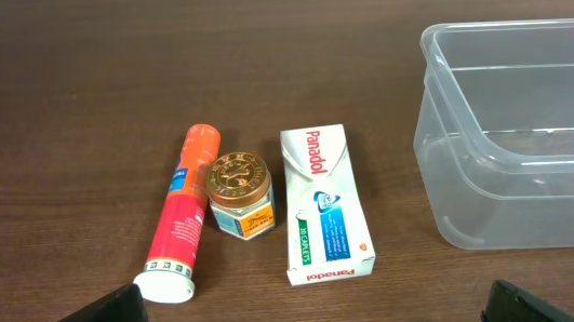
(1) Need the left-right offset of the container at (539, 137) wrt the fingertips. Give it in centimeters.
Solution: Roughly 19.6 cm right for the container at (539, 137).
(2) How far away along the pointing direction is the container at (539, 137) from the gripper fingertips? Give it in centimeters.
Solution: Roughly 22.4 cm ahead of the tips.
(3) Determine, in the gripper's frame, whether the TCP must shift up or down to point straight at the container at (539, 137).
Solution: Move the gripper down.
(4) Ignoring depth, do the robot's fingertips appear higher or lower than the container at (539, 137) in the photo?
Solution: In the photo, the robot's fingertips appear lower than the container at (539, 137).
